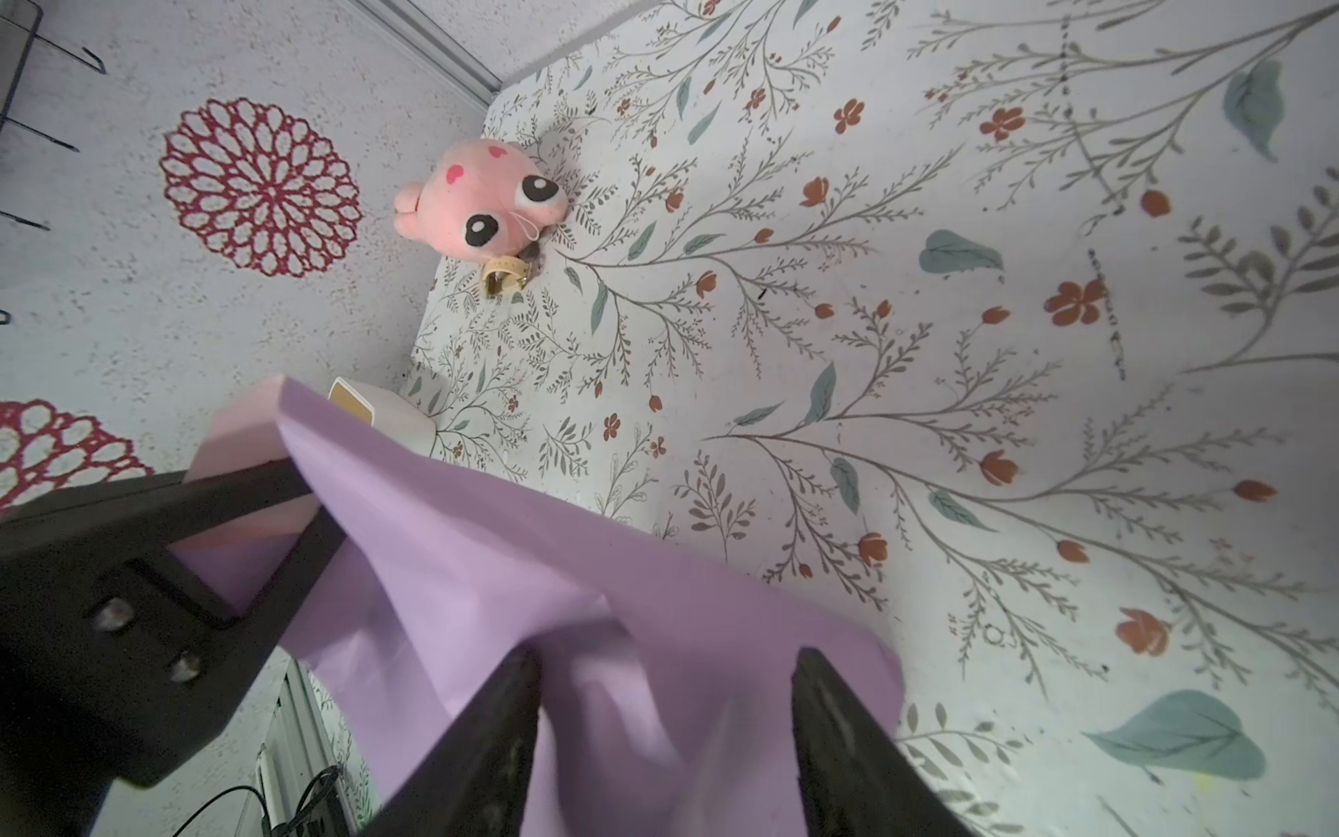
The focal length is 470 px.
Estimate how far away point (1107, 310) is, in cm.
16.0
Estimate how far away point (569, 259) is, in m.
0.390
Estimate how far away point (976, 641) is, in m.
0.163
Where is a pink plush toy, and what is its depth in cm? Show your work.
Position in the image: (485, 204)
Endpoints: (431, 246), (532, 163)
Size in pixels = sqrt((532 - 431)**2 + (246 - 163)**2) = 131 px
Physical size ~ 10.7 cm
Depth = focal length * physical size / size in pixels = 470 * 10.7 / 131 = 38.4 cm
